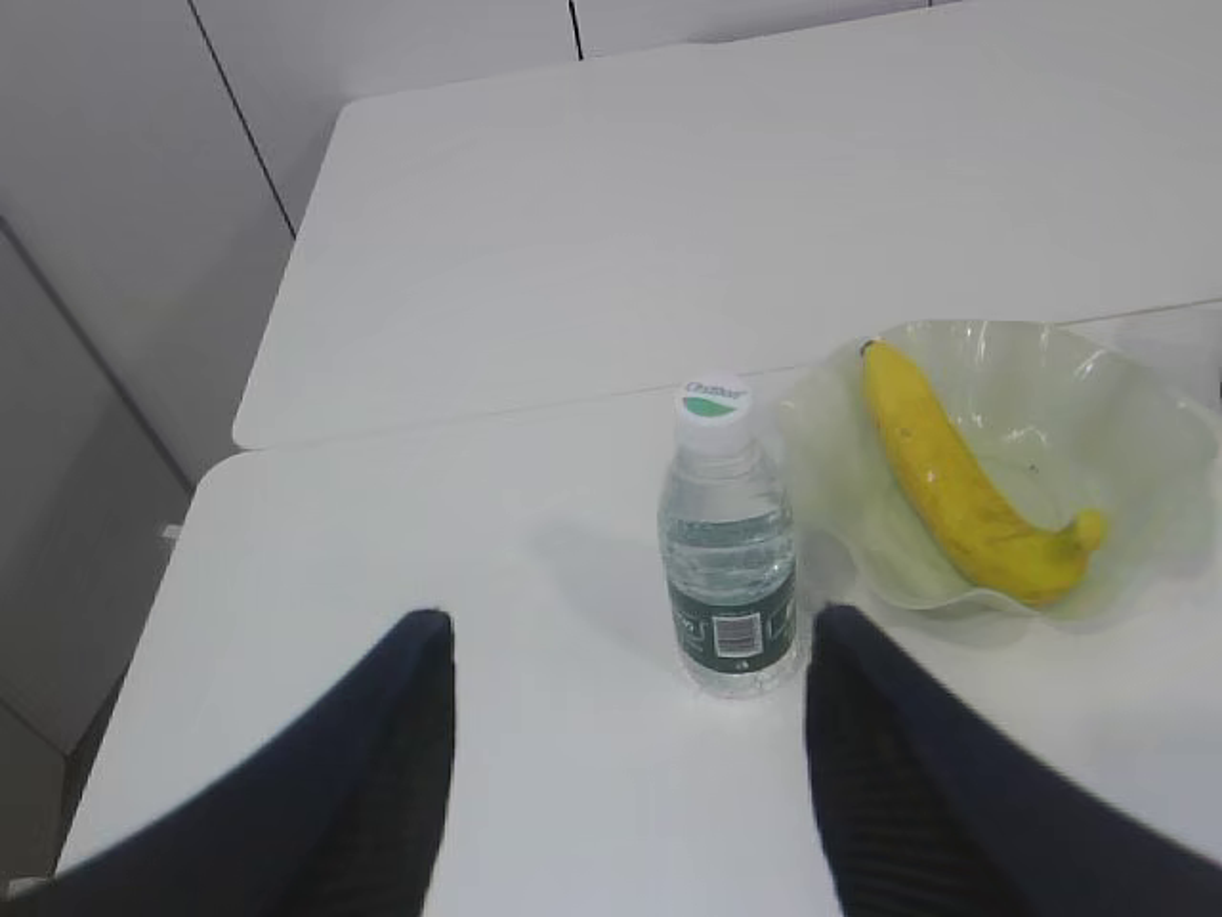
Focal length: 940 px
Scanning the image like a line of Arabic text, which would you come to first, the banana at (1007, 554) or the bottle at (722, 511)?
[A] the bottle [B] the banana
[B] the banana
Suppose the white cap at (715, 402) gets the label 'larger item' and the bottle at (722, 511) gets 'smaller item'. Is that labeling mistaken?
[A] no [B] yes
[B] yes
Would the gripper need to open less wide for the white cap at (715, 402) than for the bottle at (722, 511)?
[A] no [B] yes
[B] yes
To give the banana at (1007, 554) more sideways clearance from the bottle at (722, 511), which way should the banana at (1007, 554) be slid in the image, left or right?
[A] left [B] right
[B] right
